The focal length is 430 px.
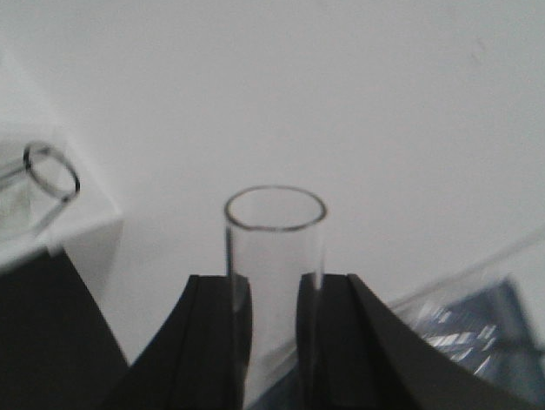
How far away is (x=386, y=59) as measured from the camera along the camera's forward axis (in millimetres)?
586

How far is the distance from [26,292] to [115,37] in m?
0.373

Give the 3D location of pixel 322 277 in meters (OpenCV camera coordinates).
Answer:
(0.013, 0.018, 0.111)

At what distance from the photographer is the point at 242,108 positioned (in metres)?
0.610

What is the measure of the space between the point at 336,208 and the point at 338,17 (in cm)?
26.3

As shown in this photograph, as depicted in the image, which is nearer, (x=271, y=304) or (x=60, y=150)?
(x=271, y=304)

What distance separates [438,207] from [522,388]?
26.8cm

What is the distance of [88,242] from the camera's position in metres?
0.645

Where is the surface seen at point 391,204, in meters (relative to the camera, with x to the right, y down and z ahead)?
(0.170, -0.001, 0.616)

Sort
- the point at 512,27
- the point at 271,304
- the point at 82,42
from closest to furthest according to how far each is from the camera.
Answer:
the point at 271,304
the point at 512,27
the point at 82,42

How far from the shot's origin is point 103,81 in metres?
0.615

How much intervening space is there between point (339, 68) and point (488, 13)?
0.202 m

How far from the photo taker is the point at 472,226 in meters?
0.614

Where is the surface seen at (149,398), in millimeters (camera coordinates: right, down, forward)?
(-20, 32, 72)

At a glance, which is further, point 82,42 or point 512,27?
point 82,42

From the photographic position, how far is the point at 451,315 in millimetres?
596

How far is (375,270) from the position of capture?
62.9cm

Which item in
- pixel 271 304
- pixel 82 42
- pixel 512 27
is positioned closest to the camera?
pixel 271 304

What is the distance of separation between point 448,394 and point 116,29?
2.142 feet

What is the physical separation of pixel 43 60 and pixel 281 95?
0.344 meters

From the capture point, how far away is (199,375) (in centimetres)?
8.0

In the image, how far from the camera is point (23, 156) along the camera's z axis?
1.951 feet

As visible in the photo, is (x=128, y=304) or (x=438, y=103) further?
(x=128, y=304)
